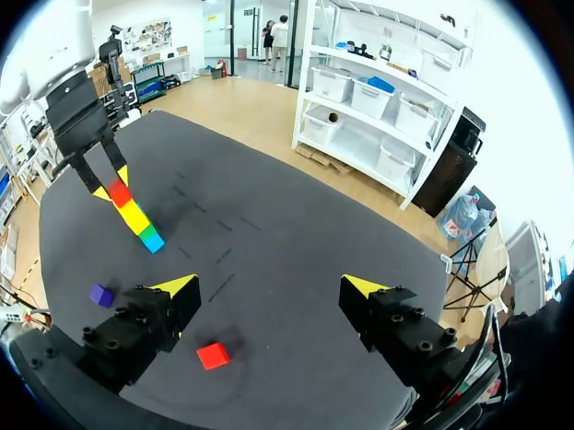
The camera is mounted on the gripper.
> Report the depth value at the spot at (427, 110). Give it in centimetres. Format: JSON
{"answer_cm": 91.0}
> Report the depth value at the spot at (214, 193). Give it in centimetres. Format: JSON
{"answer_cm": 37.5}
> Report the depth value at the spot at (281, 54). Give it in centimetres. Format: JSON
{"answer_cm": 288.4}
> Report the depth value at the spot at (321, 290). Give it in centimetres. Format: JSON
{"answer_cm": 28.0}
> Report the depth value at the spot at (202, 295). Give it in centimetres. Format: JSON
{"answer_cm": 25.3}
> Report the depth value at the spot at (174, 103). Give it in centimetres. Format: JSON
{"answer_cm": 222.9}
